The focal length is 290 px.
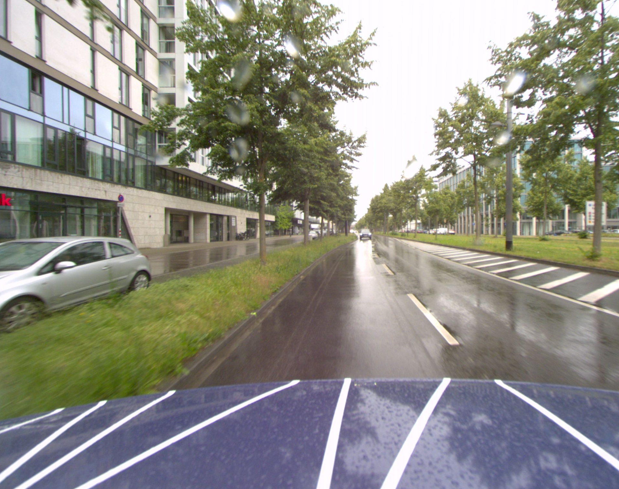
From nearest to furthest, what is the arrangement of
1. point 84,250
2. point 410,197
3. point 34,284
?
point 34,284, point 84,250, point 410,197

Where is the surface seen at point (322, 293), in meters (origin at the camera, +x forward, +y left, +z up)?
(7.56, -0.39, -1.25)

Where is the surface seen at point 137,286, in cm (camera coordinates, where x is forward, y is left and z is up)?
(744, 387, -95)

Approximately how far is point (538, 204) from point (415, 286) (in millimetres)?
49437

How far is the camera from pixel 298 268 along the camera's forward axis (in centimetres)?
1109

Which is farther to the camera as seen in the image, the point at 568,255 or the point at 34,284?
the point at 568,255

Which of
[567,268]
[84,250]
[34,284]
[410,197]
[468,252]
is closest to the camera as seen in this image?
[34,284]

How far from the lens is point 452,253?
18053mm

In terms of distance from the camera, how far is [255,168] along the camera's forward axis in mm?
11201

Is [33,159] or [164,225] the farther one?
[164,225]

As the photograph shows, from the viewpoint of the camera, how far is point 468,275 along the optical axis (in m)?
9.50

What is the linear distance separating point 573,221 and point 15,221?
97144mm

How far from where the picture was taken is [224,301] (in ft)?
19.5

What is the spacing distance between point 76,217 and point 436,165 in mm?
24111

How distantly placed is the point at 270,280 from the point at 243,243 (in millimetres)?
27268

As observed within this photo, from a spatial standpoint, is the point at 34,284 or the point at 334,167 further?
the point at 334,167

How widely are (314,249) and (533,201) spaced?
148 ft

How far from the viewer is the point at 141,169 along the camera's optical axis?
27.6 meters

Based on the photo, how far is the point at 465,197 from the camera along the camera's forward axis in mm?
47589

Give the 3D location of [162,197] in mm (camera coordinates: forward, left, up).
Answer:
(26971, 12215, 4097)

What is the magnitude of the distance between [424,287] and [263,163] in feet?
23.0

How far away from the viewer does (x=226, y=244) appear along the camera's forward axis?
108ft

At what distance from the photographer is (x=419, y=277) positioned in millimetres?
9581
